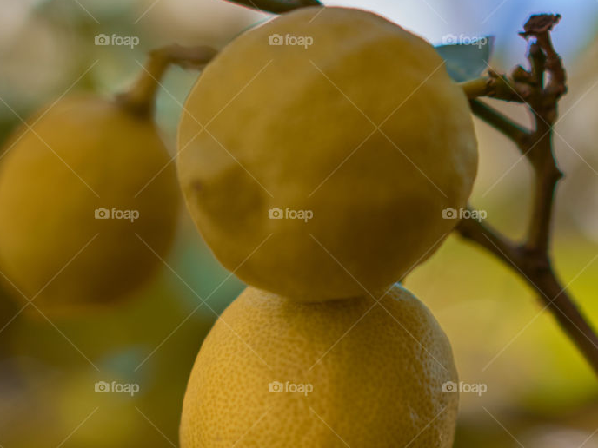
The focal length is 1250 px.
Input: The thin twig at (547, 177) — depth?
A. 0.27 m
B. 0.46 m
Output: A.
Input: Does the fruit stem at (157, 73) lie farther from the camera than the surface at (390, 230)?
A. Yes
B. No
Output: A.
Input: The ripe lemon at (316, 428) is how far from the camera?
A. 0.26 m
B. 0.37 m
C. 0.52 m
D. 0.74 m
Output: A.
Input: What's the z-distance of the surface at (340, 386) from the camera?
A. 1.07 m
B. 0.53 m
C. 0.27 m
D. 2.14 m
Output: C.
